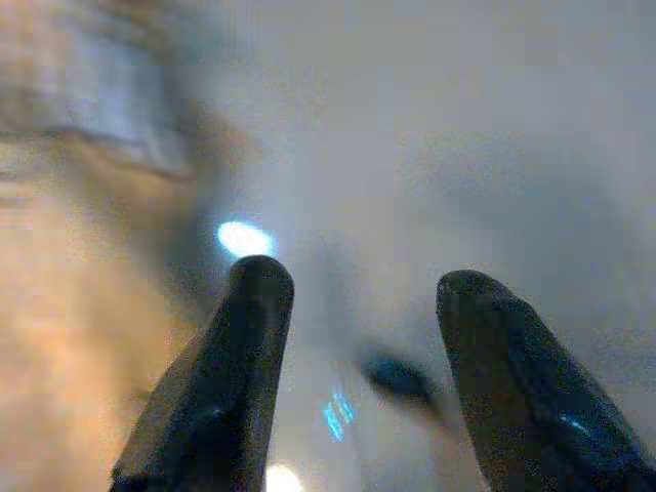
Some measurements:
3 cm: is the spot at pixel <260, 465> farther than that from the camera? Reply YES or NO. YES
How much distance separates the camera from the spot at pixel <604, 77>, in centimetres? It's roughly 86.9 cm from the lens.
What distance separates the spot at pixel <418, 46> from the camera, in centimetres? Around 84.9 cm.
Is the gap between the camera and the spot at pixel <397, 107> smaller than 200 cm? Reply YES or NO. YES
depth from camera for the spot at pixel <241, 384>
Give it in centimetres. Roughly 6.4 cm from the viewpoint.
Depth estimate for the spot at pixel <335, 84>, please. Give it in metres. 0.837 m or so.
